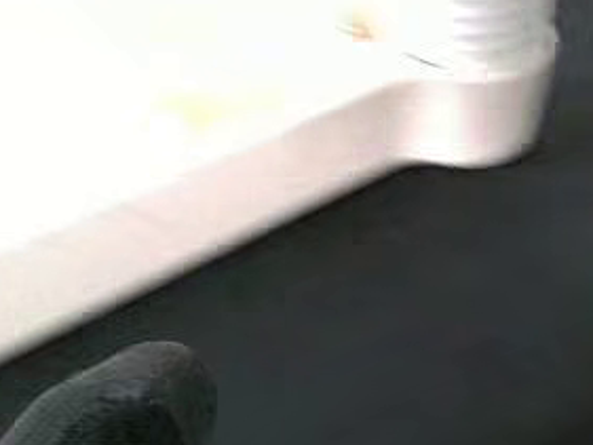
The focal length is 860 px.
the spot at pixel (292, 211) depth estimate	25 centimetres
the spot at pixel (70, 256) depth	22 centimetres
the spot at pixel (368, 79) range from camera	25 centimetres
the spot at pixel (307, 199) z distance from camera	25 centimetres
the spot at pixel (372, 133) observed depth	26 centimetres
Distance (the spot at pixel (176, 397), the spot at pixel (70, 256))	14 centimetres
